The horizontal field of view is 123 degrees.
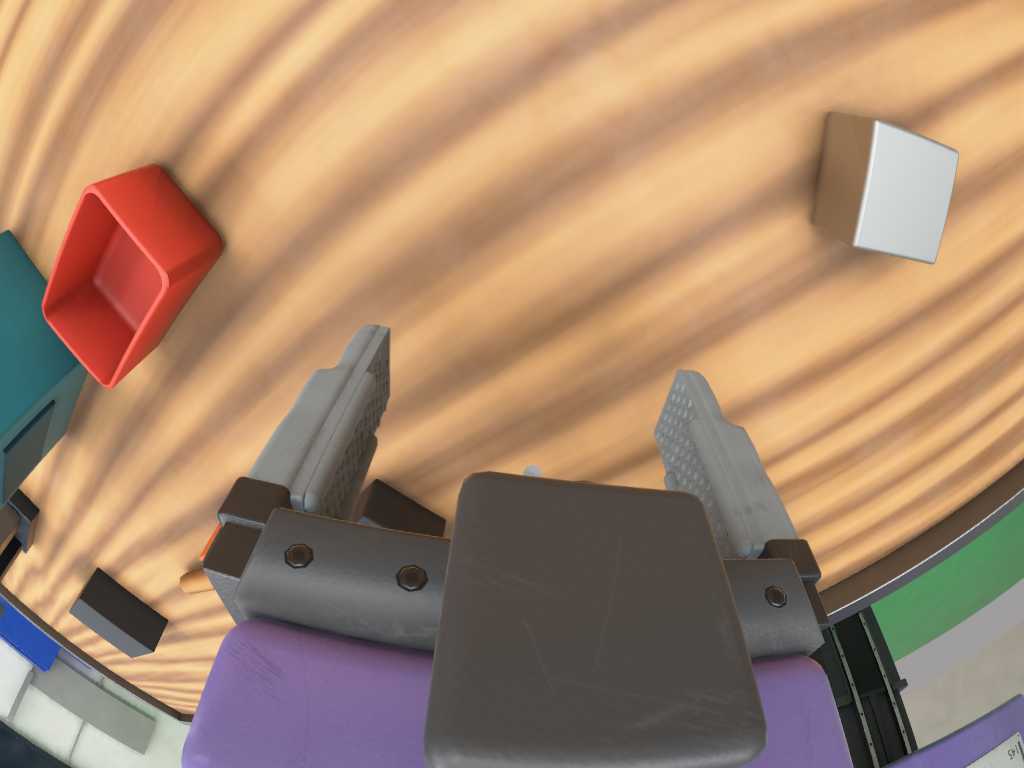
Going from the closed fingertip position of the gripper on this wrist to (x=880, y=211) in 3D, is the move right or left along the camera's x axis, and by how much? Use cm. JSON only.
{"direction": "right", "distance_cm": 12.7}

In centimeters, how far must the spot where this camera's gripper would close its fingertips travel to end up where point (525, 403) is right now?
6.5

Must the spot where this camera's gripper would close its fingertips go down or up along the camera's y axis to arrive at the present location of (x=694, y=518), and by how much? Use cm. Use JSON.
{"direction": "down", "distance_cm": 1.7}

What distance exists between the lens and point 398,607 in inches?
2.38

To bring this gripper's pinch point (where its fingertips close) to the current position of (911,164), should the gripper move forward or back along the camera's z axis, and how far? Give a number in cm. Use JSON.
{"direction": "back", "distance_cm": 4.1}

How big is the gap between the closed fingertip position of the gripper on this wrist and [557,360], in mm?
53

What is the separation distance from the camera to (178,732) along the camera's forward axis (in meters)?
2.65

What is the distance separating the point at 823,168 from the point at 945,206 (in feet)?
0.18

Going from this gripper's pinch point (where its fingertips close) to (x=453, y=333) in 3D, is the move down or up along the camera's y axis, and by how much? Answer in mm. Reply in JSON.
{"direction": "up", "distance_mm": 21}

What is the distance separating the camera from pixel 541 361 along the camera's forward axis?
209mm

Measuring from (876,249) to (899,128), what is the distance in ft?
0.15

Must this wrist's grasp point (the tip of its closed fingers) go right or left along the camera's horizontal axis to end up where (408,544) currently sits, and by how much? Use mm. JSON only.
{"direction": "left", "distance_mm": 22}

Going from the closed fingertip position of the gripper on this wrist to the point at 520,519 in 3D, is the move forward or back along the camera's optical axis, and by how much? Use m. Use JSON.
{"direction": "back", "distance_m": 0.108}

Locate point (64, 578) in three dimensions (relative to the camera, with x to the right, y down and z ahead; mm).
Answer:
(-650, 283, 431)

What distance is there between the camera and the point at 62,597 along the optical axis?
1.595 feet

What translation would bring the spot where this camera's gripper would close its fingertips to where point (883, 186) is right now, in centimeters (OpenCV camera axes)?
(12.6, -7.0, -3.5)

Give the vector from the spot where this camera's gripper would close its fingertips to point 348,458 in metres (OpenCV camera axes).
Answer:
(-0.048, 0.020, -0.042)

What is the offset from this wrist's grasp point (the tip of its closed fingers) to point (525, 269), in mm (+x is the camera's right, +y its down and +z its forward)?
(-1, -45, 28)

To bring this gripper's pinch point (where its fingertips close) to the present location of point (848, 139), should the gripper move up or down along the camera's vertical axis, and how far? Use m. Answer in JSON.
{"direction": "up", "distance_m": 0.090}

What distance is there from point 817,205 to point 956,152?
0.07 metres
